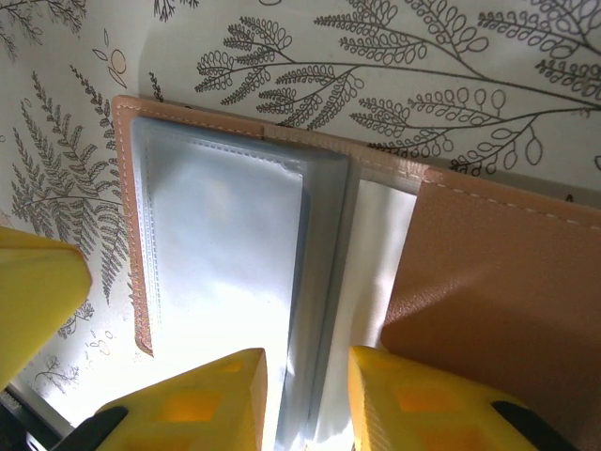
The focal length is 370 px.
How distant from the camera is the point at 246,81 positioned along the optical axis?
0.095 m

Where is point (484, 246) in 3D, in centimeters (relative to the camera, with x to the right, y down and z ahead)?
(3.4, 0.4, 6.9)

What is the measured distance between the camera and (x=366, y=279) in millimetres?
90

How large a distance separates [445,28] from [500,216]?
1.45 inches

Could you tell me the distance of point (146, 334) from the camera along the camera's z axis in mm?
159

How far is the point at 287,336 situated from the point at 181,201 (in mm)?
48

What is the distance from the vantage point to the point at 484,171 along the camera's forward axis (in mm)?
73

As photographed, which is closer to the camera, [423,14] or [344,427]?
[423,14]

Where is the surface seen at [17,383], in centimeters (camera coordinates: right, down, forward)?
(-23.7, 13.1, 30.1)

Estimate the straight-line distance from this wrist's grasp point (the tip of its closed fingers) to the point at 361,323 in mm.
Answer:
17

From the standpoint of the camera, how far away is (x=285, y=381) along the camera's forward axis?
0.106 metres

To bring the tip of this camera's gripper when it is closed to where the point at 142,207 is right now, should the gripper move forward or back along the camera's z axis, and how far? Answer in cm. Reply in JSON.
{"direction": "forward", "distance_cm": 2.4}

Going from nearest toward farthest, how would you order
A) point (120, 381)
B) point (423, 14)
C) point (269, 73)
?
point (423, 14), point (269, 73), point (120, 381)

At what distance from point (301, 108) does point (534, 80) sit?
0.048 meters

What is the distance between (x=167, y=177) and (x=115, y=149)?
0.044m

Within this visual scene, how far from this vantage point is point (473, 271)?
7.1cm

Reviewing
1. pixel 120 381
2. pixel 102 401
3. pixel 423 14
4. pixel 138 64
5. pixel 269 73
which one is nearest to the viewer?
pixel 423 14

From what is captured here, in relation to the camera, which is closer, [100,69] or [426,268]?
[426,268]

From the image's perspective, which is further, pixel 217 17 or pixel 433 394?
pixel 217 17

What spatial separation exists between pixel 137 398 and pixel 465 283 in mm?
66

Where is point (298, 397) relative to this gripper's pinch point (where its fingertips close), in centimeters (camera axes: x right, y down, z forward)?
(-0.3, 1.5, 1.4)

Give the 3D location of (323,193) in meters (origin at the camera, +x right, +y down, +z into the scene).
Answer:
(0.005, -0.007, 0.082)

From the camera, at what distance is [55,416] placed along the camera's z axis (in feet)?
0.906

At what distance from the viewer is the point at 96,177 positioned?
145mm

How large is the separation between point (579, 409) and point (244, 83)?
4.04 inches

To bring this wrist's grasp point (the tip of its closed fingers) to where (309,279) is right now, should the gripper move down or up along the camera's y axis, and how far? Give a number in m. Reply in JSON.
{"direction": "up", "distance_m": 0.022}

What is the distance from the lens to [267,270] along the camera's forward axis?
0.311 ft
